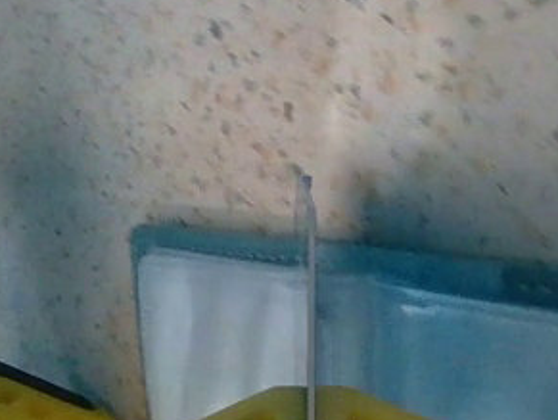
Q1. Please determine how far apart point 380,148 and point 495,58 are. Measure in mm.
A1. roughly 27mm

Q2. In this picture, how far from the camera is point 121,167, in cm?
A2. roughly 19.4cm

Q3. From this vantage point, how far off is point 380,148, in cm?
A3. roughly 12.9cm

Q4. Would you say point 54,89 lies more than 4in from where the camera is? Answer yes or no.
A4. yes

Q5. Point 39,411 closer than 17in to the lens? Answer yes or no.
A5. yes

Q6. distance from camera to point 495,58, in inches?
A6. roughly 4.3in

